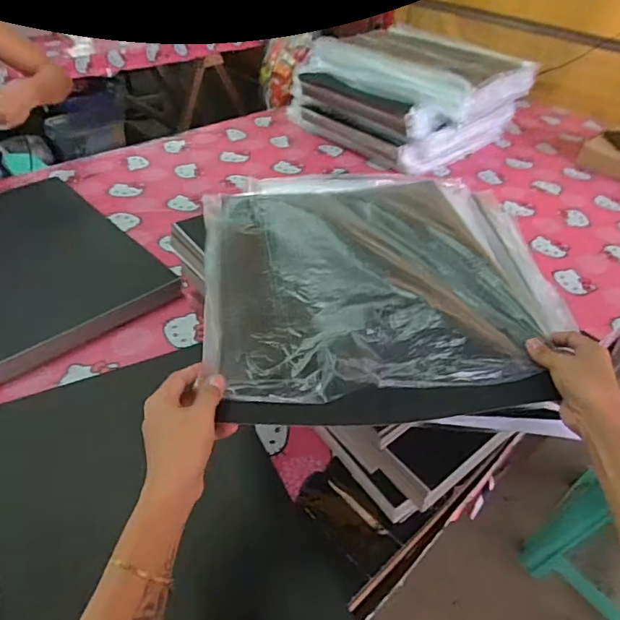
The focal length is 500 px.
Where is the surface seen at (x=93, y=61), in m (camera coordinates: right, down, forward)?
(-0.992, -1.137, 2.277)

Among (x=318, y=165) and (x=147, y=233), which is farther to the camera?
(x=318, y=165)

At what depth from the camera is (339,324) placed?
59.2cm

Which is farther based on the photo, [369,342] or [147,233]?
[147,233]

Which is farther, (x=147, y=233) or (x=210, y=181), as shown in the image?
(x=210, y=181)

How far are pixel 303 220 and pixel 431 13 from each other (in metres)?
2.01

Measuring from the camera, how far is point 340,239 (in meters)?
0.71

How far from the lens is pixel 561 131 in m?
1.72

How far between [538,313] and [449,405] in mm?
221

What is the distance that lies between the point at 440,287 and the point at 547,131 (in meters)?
1.39

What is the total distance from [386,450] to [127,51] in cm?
240.9

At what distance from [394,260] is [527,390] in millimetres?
316

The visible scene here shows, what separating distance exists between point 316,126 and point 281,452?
1.11 meters

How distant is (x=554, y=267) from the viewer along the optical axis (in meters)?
1.13

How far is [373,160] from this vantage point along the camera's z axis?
1402mm

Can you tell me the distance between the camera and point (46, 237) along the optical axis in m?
1.32

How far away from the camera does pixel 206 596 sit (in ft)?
1.82

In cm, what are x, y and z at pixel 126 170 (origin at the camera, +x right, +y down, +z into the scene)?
(-49.5, -37.8, 134.3)

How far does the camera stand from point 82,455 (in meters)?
0.76

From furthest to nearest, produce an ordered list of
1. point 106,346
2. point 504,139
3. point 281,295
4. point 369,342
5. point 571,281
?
point 504,139, point 571,281, point 106,346, point 281,295, point 369,342

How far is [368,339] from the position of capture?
57.2 centimetres

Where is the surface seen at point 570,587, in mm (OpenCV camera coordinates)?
(739, 788, 1410)

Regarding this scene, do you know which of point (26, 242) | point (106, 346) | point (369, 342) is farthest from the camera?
point (26, 242)
